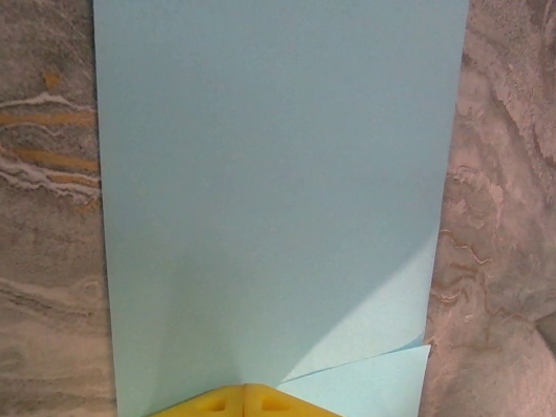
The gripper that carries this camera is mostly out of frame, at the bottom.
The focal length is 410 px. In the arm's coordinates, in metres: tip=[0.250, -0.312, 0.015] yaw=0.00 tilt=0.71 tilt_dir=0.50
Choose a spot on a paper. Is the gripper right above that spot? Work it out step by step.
Paper: at (276, 130)
Where the gripper would land: (235, 405)
Error right in the picture ~ 0.010 m
Error up in the picture ~ 0.062 m
Picture right, in the arm's axes = (cos(yaw), sin(yaw)) = (cos(0.00), sin(0.00)) = (1.000, 0.000)
Picture up, in the arm's axes = (-sin(yaw), cos(yaw)) = (0.000, 1.000)
Move = error right * picture right + error up * picture up = 0.010 * (1.000, 0.000) + 0.062 * (0.000, 1.000) = (0.010, 0.062) m
Goal = tip + move = (0.250, -0.312) + (0.010, 0.062) = (0.260, -0.250) m
Distance to move = sqrt(0.010**2 + 0.062**2) = 0.063 m
Lined up (within 0.02 m)? 0.063 >= 0.02, so no
